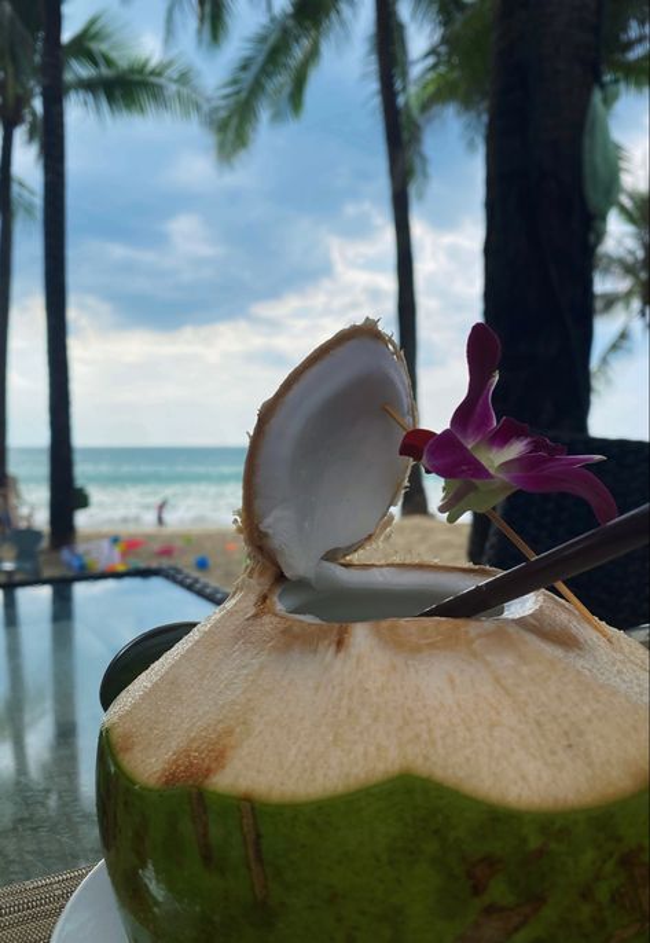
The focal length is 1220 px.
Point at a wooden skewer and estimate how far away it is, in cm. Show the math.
Pixel: (517, 540)
Endpoints: (385, 403), (608, 639)
Span in the image = √((608 - 385)² + (639 - 403)²) = 325 px
Physical span ≈ 8.5 cm
Distance from the camera = focal length × physical span / span in the image = 1220 × 8.5 / 325 = 31.9 cm
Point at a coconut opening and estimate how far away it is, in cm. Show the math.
Pixel: (382, 593)
Endpoints: (278, 593), (533, 595)
Span in the image = √((533 - 278)² + (595 - 593)²) = 255 px
Physical span ≈ 7.9 cm
Distance from the camera = focal length × physical span / span in the image = 1220 × 7.9 / 255 = 37.8 cm
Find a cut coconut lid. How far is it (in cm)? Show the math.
Pixel: (327, 452)
Endpoints: (281, 568), (377, 326)
Span in the image = √((377 - 281)² + (568 - 326)²) = 260 px
Physical span ≈ 7.5 cm
Distance from the camera = focal length × physical span / span in the image = 1220 × 7.5 / 260 = 35.2 cm
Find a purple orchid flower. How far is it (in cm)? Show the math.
Pixel: (496, 448)
Endpoints: (452, 418), (609, 520)
Span in the image = √((609 - 452)² + (520 - 418)²) = 187 px
Physical span ≈ 4.7 cm
Distance from the camera = focal length × physical span / span in the image = 1220 × 4.7 / 187 = 30.7 cm
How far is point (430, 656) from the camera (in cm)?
29.4
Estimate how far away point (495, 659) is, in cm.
29.4
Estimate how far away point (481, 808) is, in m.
0.271
